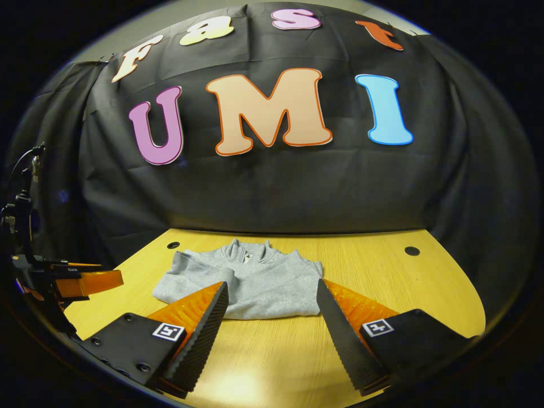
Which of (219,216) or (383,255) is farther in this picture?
(219,216)

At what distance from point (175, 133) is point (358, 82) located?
648mm

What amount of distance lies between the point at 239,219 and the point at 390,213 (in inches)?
20.74

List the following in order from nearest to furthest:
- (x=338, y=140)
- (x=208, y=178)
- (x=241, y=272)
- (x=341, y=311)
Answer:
1. (x=341, y=311)
2. (x=241, y=272)
3. (x=338, y=140)
4. (x=208, y=178)

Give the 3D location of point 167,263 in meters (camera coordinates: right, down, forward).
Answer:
(-0.332, 0.213, 0.480)

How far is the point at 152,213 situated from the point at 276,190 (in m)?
0.546

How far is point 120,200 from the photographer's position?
1.918 ft

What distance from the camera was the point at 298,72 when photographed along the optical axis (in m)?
0.436

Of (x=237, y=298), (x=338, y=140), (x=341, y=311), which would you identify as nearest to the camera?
(x=341, y=311)

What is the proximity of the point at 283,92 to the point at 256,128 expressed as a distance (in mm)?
161

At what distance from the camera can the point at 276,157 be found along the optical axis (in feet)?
1.768

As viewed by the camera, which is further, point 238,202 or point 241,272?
point 238,202

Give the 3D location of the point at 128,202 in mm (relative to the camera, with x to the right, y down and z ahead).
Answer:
(-612, -15, 603)

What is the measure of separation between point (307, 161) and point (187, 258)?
46.1 cm

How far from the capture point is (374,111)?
456 millimetres

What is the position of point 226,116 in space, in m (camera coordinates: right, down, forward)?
(-0.139, -0.309, 0.494)

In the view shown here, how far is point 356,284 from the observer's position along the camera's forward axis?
34.9cm

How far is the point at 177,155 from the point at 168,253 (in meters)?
0.388

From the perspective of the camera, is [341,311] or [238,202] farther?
[238,202]

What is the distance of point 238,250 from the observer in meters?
0.544

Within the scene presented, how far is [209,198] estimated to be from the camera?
61.4 centimetres

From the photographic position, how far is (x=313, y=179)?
544 mm

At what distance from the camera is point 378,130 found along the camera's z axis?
18.52 inches
